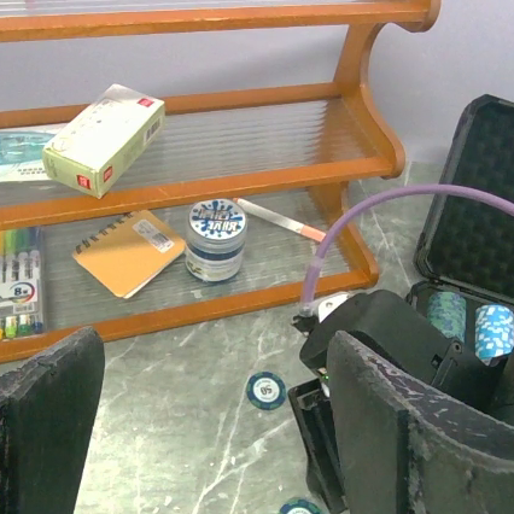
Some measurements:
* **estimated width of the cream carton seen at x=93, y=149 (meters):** 0.06
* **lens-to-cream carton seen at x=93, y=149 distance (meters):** 0.43
